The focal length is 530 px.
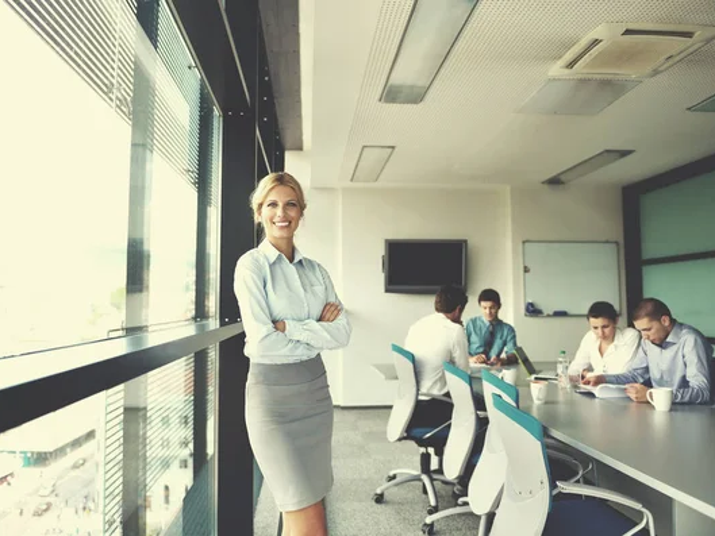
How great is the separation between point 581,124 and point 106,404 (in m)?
4.69

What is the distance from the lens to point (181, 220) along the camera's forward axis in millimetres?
2107

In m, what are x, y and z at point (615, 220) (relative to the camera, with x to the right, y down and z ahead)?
(3.62, -0.66, 7.44)

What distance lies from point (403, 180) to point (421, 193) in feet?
1.52

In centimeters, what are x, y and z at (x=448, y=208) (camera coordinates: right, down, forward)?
(127, -84, 742)

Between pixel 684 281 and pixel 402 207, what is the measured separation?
360 cm

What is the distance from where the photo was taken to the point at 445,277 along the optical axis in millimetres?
7225

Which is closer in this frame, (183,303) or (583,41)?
(183,303)

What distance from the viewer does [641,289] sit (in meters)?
7.22

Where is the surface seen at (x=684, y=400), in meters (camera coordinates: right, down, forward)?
(1.94, 0.79, 3.16)

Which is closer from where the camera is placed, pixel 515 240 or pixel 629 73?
pixel 629 73

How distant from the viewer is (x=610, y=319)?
4061 millimetres

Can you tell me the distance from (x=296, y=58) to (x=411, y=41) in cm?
160

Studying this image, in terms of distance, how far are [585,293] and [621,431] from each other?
524 centimetres

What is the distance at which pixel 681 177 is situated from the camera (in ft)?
20.9

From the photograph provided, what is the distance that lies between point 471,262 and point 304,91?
3.40 metres

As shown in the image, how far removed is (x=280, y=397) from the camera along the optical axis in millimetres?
1917

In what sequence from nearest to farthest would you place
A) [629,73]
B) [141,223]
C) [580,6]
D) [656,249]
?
[141,223]
[580,6]
[629,73]
[656,249]

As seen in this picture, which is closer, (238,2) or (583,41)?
(238,2)

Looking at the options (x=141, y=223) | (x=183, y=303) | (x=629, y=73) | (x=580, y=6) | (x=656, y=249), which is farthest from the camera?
(x=656, y=249)

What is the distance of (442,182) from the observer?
7243 mm

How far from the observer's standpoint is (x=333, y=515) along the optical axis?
357 cm

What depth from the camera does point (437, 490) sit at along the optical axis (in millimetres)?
4058
